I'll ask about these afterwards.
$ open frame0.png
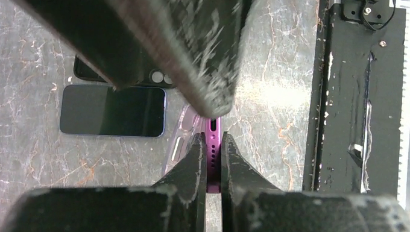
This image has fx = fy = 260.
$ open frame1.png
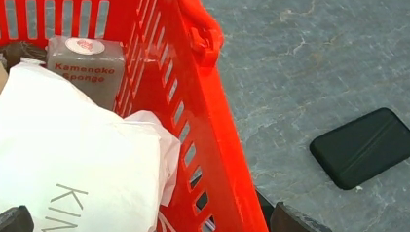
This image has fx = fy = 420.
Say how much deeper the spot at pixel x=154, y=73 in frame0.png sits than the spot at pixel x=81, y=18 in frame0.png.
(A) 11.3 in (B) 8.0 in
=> A
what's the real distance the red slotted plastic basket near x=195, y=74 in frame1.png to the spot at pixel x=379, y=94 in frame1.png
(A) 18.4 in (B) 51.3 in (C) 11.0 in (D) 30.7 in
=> A
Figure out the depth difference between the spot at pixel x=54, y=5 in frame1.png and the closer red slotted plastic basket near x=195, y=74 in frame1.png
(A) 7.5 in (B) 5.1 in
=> B
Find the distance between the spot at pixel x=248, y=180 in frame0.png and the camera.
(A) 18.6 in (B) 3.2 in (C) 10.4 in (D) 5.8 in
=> B
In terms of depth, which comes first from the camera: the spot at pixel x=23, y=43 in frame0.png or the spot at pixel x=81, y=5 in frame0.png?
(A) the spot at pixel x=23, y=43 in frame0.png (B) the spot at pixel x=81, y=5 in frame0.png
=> B
